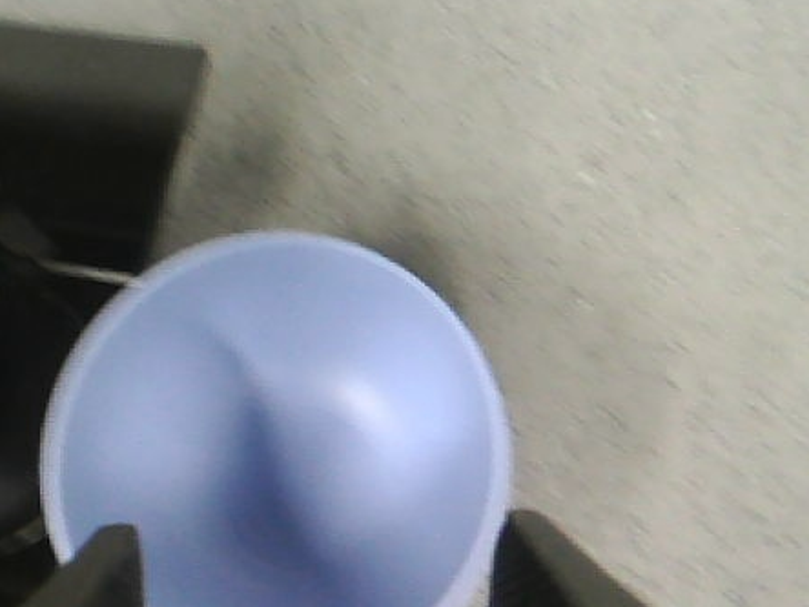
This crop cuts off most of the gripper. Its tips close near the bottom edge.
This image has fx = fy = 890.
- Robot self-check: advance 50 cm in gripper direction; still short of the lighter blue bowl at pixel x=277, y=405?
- nope
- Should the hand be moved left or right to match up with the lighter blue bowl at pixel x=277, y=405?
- Looks like left.
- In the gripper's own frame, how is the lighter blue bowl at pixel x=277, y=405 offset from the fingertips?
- You'd move 1.6 cm left, 7.8 cm down and 22.4 cm forward.
